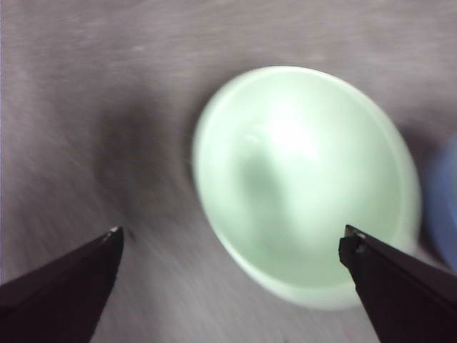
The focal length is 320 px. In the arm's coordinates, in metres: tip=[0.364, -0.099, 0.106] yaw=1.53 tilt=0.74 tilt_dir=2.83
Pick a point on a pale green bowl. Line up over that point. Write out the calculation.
Pale green bowl: at (298, 157)
Where the gripper would land: (199, 260)
Offset right in the picture ≈ 0.075 m
Offset up in the picture ≈ 0.079 m
Picture right, in the arm's axes = (cos(yaw), sin(yaw)) = (cos(1.53), sin(1.53)) = (0.041, 0.999)
Picture up, in the arm's axes = (-sin(yaw), cos(yaw)) = (-0.999, 0.041)
Move = offset right · picture right + offset up · picture up = 0.075 · (0.041, 0.999) + 0.079 · (-0.999, 0.041) = (-0.076, 0.078) m
New position = tip + move = (0.364, -0.099) + (-0.076, 0.078) = (0.288, -0.021) m
Length of the move = √((-0.076)² + 0.078²) = 0.109 m
Lined up to begin with (within 0.02 m)? 0.109 ≥ 0.02, so no
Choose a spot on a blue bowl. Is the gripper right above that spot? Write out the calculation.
Blue bowl: at (441, 178)
Where the gripper would land: (199, 260)
Offset right in the picture ≈ 0.171 m
Offset up in the picture ≈ 0.056 m
Picture right, in the arm's axes = (cos(yaw), sin(yaw)) = (cos(1.53), sin(1.53)) = (0.041, 0.999)
Picture up, in the arm's axes = (-sin(yaw), cos(yaw)) = (-0.999, 0.041)
Move = offset right · picture right + offset up · picture up = 0.171 · (0.041, 0.999) + 0.056 · (-0.999, 0.041) = (-0.049, 0.173) m
New position = tip + move = (0.364, -0.099) + (-0.049, 0.173) = (0.315, 0.074) m
Length of the move = √((-0.049)² + 0.173²) = 0.180 m
Lined up (within 0.02 m)? 0.180 ≥ 0.02, so no
